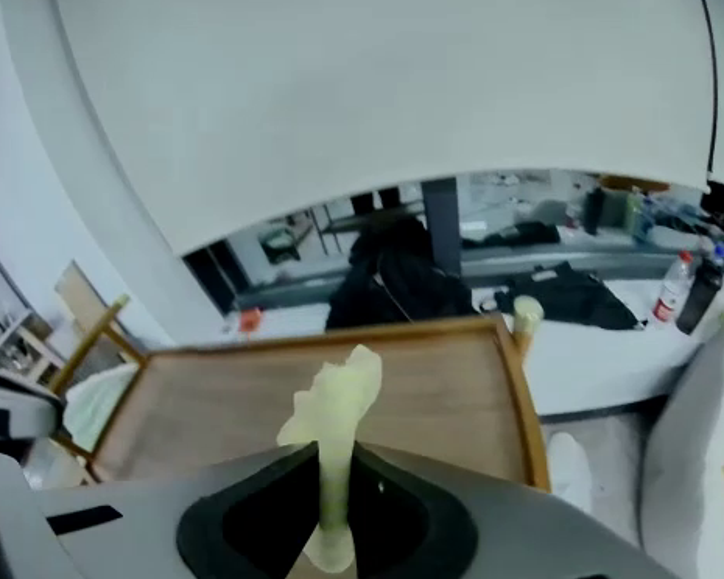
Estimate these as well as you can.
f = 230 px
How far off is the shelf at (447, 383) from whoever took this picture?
0.202 m
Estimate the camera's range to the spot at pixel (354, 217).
1.508 m
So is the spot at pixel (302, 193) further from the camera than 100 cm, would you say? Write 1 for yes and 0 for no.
0
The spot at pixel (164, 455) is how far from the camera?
0.197 m
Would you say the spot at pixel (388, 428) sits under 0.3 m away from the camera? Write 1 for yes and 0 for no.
1
